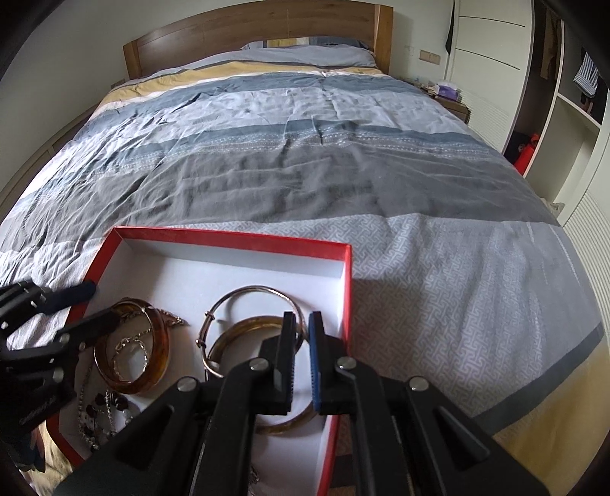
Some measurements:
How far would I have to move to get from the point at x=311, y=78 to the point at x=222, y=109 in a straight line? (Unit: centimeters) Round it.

41 centimeters

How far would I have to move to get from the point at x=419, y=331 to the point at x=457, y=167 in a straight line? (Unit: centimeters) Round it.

28 centimeters

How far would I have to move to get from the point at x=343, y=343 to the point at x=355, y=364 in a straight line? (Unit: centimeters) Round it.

2 centimeters

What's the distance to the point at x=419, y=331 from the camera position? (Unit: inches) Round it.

5 inches

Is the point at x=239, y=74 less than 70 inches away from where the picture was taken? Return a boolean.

true

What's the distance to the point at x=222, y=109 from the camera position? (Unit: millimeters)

453 millimeters

